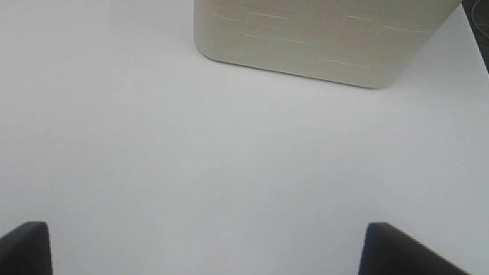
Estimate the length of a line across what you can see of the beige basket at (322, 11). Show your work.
True size ≈ 20.8 cm
Opposite edges: (194, 13), (451, 13)
Size in pixels = 451 − 194 = 257 px
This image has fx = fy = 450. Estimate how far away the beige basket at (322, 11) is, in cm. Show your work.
Distance = focal length × true size ÷ size in pixels = 450 × 20.8 ÷ 257 = 36.4 cm
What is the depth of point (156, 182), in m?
0.373
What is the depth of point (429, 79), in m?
0.488
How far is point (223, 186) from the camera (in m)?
0.378
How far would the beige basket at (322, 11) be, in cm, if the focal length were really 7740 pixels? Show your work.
Distance = focal length × true size ÷ size in pixels = 7740 × 20.8 ÷ 257 = 626.4 cm
